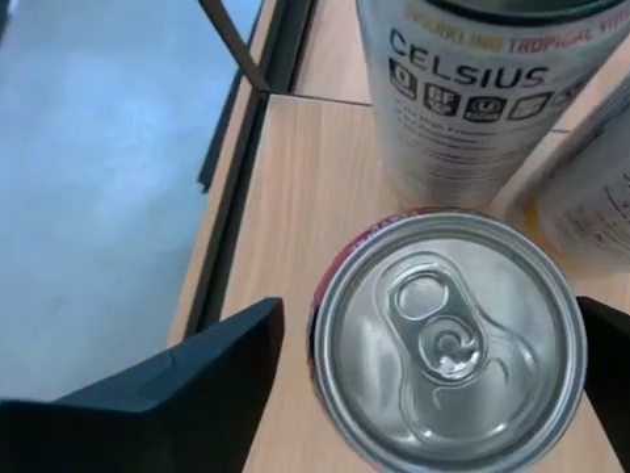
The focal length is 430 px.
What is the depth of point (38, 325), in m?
1.116
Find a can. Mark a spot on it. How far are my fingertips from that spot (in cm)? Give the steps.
Where the fingertips would meet: at (419, 315), depth: about 11.0 cm
Can: at (448, 343), depth: about 8.4 cm
Ahead = object depth - fingertip depth = 8.4 - 11.0 = -2.6 cm
Right of the fingertips: about 0.3 cm
Down from the fingertips: about 0.1 cm
Total distance = sqrt(ahead^2 + right^2 + down^2) = sqrt((-2.6)^2 + 0.3^2 + 0.1^2) = 2.6 cm
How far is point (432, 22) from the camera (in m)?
0.068
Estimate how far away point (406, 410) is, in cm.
8.2
